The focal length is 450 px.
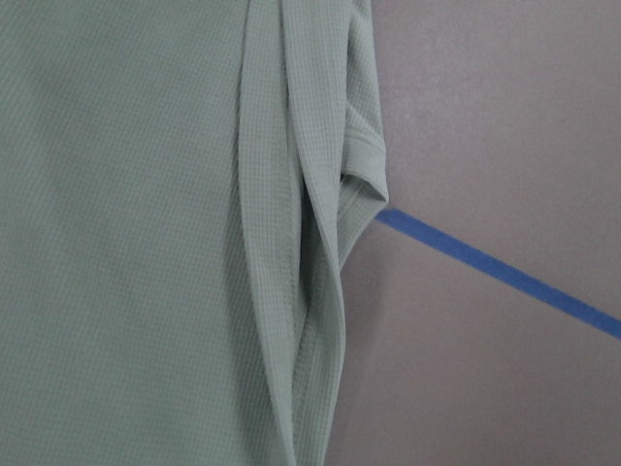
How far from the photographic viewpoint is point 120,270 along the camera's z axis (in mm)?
189

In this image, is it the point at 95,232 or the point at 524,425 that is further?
the point at 524,425

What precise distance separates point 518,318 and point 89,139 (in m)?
0.227

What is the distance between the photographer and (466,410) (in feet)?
0.743

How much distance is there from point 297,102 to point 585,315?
198 millimetres

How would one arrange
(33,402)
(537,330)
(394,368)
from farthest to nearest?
(537,330) → (394,368) → (33,402)

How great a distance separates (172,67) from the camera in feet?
0.666

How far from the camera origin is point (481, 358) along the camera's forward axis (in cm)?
23.2

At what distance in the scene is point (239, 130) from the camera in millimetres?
207

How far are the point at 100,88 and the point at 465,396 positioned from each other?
0.737 ft

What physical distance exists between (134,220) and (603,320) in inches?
10.06

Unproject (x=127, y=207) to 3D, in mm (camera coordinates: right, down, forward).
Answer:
(-79, -10, 192)

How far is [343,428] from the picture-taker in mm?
210

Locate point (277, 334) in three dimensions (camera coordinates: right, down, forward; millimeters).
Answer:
(-15, 46, 200)

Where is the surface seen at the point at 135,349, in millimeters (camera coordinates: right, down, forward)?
(-74, 49, 187)

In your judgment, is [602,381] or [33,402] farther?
[602,381]

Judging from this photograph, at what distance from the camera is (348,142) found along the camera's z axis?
0.224 m

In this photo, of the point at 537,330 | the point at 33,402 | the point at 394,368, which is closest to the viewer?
the point at 33,402

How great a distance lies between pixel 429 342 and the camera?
0.739 feet

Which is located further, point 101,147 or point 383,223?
point 383,223

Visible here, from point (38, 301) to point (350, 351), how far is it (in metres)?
0.136

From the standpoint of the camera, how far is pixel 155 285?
192mm

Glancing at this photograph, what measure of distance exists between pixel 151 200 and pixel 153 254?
0.93 inches
